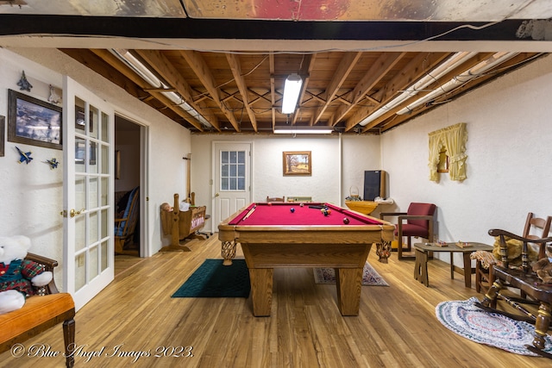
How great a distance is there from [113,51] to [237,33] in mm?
1336

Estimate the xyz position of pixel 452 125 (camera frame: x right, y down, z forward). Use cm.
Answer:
(252, -84, 347)

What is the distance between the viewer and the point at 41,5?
1502 mm

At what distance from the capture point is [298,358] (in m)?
1.65

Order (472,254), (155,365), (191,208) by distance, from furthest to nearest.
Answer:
(191,208), (472,254), (155,365)

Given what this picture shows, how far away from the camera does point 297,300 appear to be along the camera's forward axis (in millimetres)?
2490

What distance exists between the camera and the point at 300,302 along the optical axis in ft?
8.04

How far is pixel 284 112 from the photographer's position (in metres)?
3.89

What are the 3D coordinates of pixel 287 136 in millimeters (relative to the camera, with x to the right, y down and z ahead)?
(282, -1148, 5887)

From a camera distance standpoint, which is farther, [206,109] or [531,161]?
[206,109]

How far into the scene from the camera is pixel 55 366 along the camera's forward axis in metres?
1.59

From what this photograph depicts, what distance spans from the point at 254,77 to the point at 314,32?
171cm

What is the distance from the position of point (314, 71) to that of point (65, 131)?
2729 millimetres

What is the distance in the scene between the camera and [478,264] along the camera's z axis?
2609mm

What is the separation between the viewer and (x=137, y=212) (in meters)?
4.31

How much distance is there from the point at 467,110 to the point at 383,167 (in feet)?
8.53

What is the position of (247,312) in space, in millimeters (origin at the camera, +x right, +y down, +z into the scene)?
(-258, 1182, 2236)

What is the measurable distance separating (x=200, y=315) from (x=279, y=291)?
877mm

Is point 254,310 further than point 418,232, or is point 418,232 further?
point 418,232

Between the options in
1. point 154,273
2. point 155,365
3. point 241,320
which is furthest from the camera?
point 154,273

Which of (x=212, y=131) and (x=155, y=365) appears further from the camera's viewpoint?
(x=212, y=131)

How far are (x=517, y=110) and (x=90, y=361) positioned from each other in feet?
14.3

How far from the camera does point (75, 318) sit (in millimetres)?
2148
